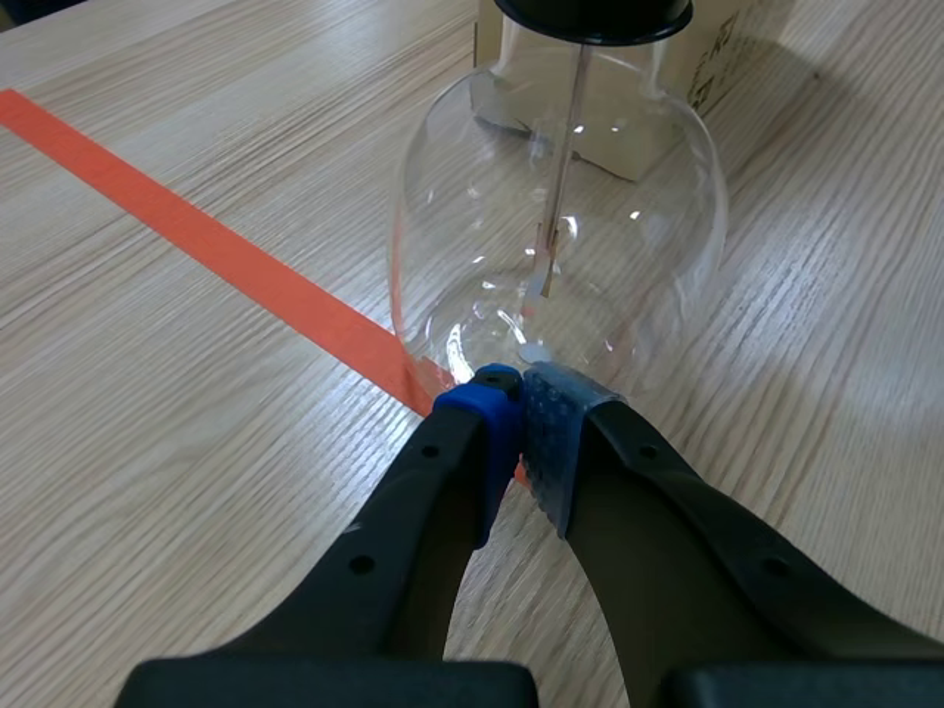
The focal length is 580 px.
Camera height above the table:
6.6 in
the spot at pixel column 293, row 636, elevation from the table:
4.1 in
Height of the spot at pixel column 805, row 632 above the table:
4.2 in
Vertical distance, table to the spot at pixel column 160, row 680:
4.6 in
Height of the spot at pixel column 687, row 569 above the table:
3.6 in
